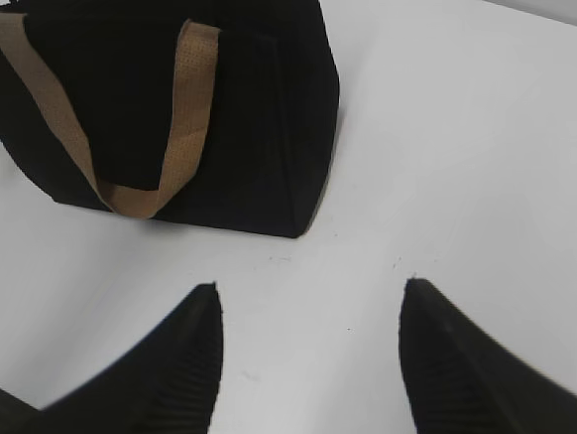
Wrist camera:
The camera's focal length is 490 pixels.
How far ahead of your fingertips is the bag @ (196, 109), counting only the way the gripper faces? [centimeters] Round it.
24 cm.
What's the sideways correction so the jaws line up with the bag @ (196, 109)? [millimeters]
75 mm to the left.
